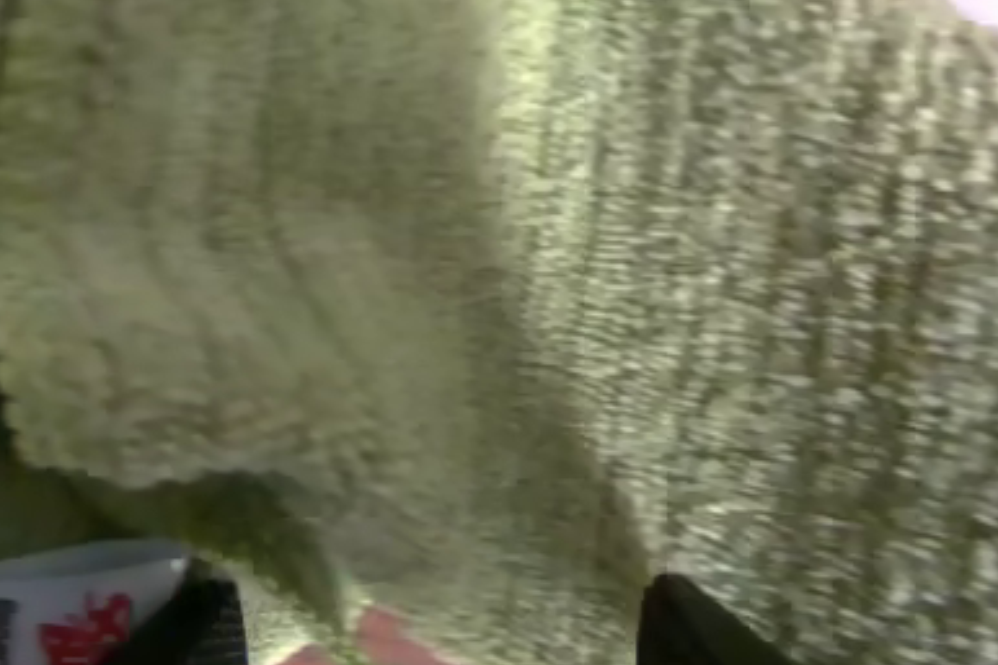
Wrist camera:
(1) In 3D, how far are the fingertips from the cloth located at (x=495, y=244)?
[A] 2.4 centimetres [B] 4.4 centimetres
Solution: B
